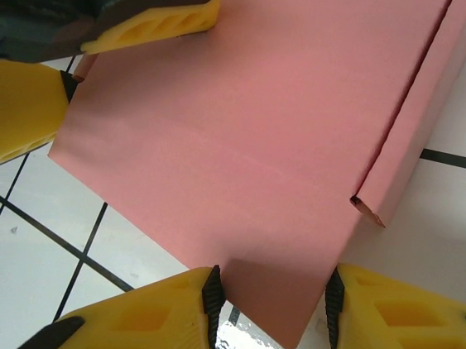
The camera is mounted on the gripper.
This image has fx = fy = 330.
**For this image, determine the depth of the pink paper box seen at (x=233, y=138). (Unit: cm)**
Approximately 10.5 centimetres.

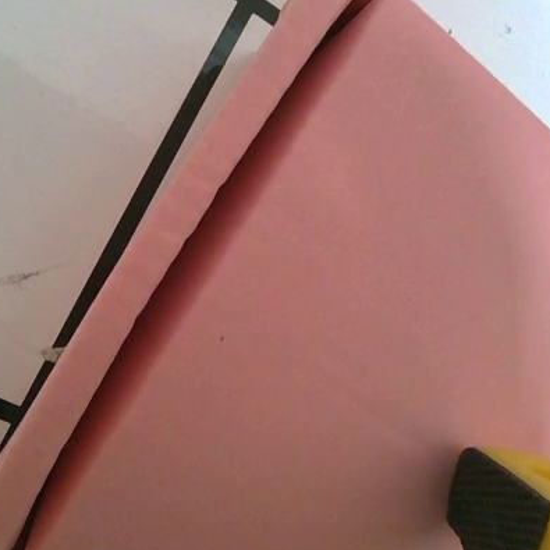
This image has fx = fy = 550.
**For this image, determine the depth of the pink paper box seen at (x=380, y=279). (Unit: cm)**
Approximately 10.3 centimetres.

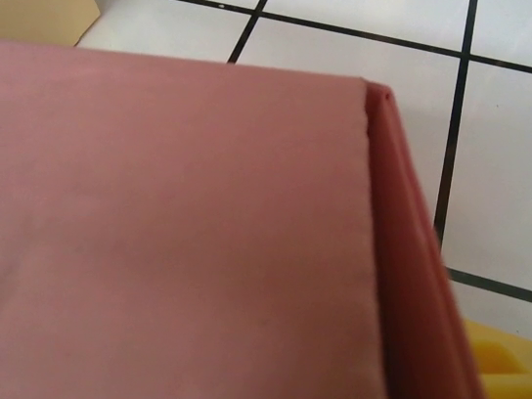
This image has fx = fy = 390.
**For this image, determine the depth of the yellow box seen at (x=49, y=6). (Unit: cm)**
Approximately 15.7 centimetres.

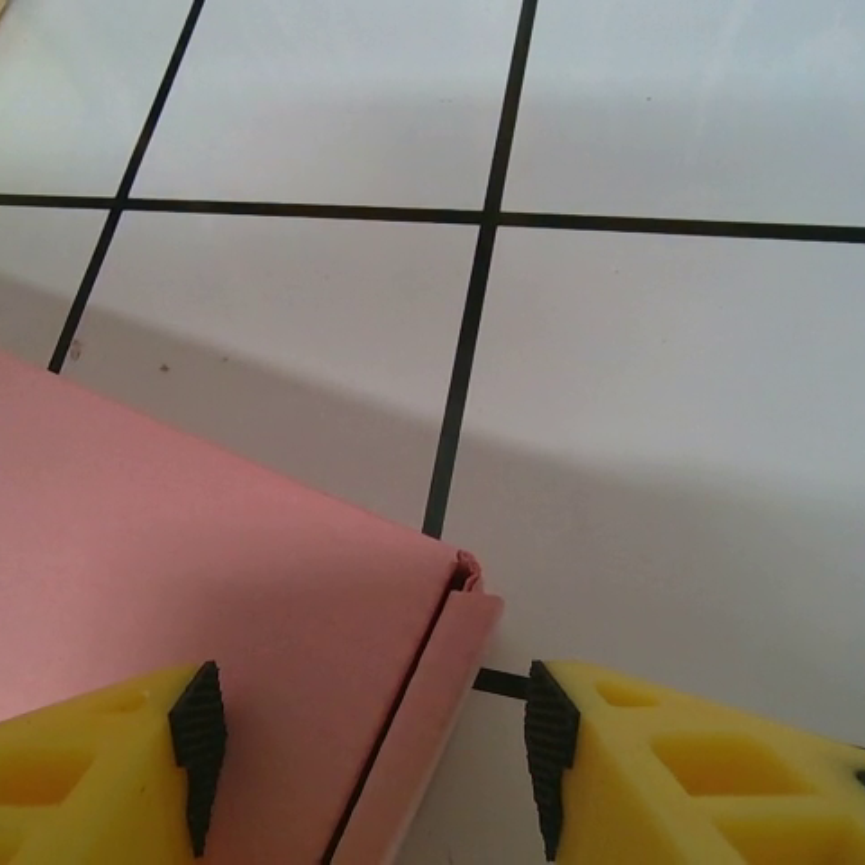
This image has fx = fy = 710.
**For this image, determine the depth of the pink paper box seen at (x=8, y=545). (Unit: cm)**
Approximately 11.5 centimetres.

